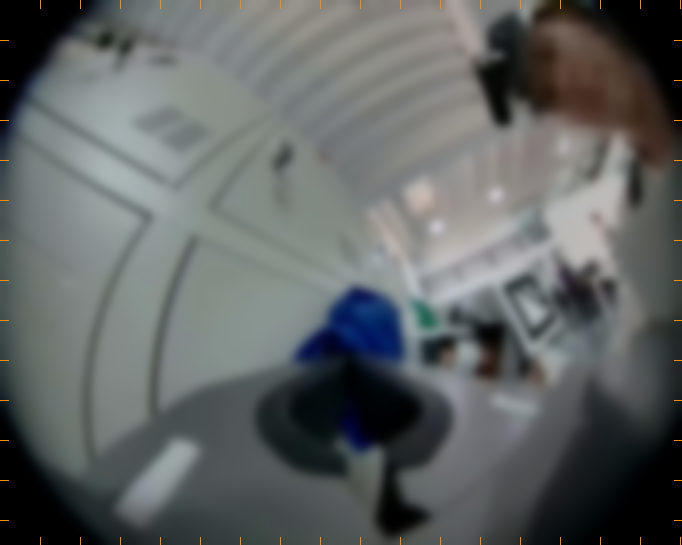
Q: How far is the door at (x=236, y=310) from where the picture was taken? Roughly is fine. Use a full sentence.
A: The door at (x=236, y=310) has a depth from the camera of 0.09 m.
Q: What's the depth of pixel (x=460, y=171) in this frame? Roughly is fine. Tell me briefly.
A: Measured from the camera, pixel (x=460, y=171) is 3.69 m away.
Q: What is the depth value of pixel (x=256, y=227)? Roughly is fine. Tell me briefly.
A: The image puts pixel (x=256, y=227) at a depth of 0.13 m.
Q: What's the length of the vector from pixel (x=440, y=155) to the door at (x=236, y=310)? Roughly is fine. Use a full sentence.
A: In the real scene, pixel (x=440, y=155) and the door at (x=236, y=310) are separated by 1.78 m, point to point.
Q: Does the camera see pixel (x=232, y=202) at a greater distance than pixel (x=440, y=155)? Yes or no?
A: No.
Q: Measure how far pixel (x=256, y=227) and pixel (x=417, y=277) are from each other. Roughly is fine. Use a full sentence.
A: Measured in 3D, the distance from pixel (x=256, y=227) to pixel (x=417, y=277) is 6.85 m.
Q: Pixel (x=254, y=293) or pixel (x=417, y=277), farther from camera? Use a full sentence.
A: Of the two, pixel (x=254, y=293) and pixel (x=417, y=277), the farther is pixel (x=417, y=277).
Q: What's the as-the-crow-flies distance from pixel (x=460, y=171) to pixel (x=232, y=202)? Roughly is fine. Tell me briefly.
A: Between pixel (x=460, y=171) and pixel (x=232, y=202), the distance is 5.87 m.
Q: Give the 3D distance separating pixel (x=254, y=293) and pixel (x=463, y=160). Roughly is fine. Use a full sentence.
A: In the real scene, pixel (x=254, y=293) and pixel (x=463, y=160) are separated by 5.73 m, point to point.
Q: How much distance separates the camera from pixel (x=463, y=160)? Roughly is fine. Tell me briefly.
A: The distance between the lens and pixel (x=463, y=160) is 3.37 m.
